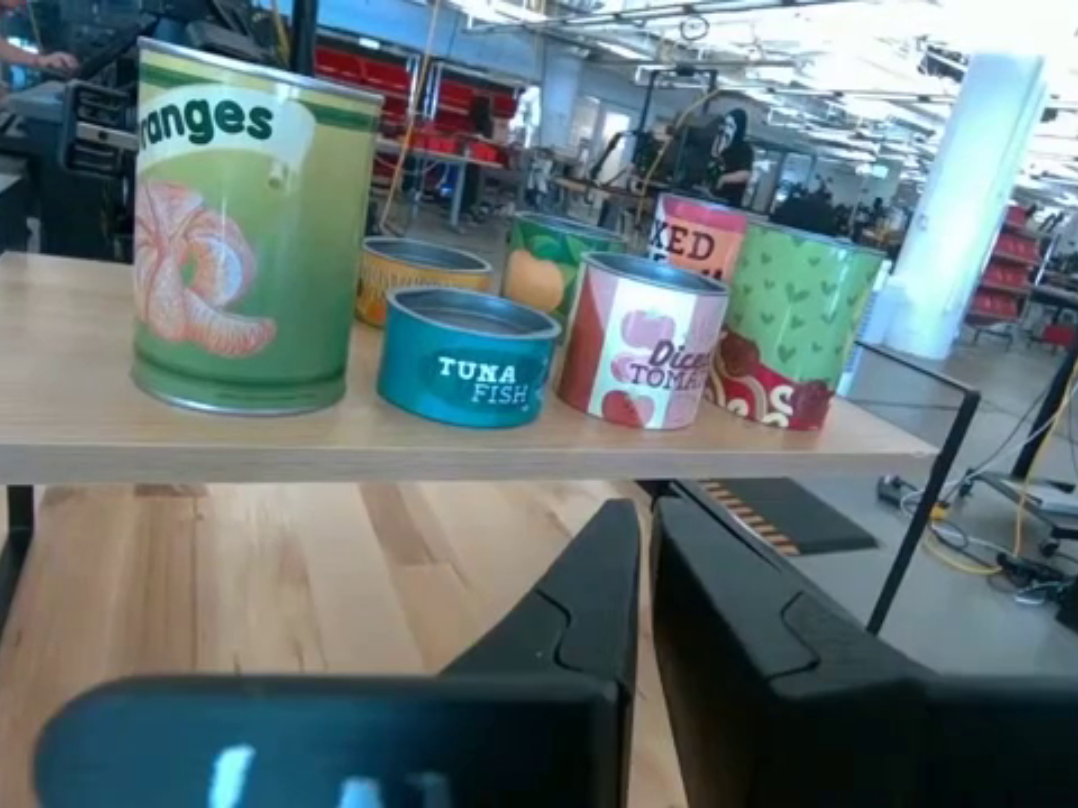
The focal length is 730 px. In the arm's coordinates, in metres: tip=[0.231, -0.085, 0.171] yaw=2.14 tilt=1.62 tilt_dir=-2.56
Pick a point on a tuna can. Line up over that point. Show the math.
Tuna can: pixel (470, 355)
Spot straight below the gripper: below the image
Gap right in the image ≈ -0.044 m
Gap up in the image ≈ 0.158 m
Image right, in the arm's axes = (cos(yaw), sin(yaw)) = (cos(2.14), sin(2.14)) = (-0.539, 0.842)
Image up, in the arm's axes = (-sin(yaw), cos(yaw)) = (-0.842, -0.539)
Move = gap right × image right + gap up × image up = -0.044 × (-0.539, 0.842) + 0.158 × (-0.842, -0.539) = (-0.109, -0.122) m
Goal = tip + move = (0.231, -0.085) + (-0.109, -0.122) = (0.122, -0.207) m
Distance to move = √((-0.109)² + (-0.122)²) = 0.164 m
Lined up already (within 0.02 m)? 0.164 ≥ 0.02, so no
